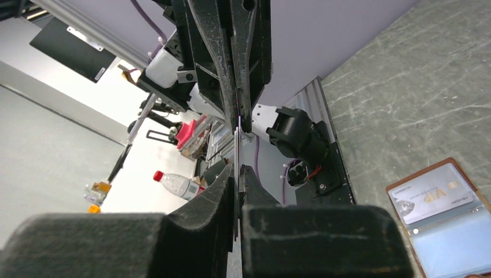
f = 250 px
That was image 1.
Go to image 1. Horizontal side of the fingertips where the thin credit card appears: right
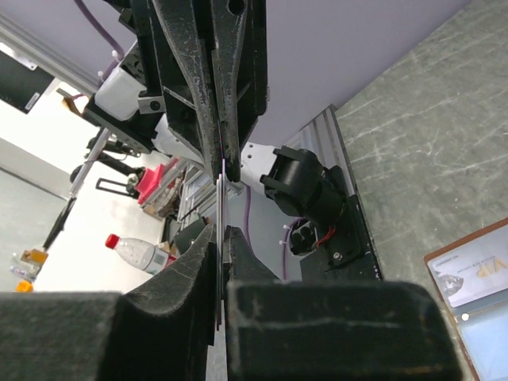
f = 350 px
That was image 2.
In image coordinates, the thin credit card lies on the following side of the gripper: right.
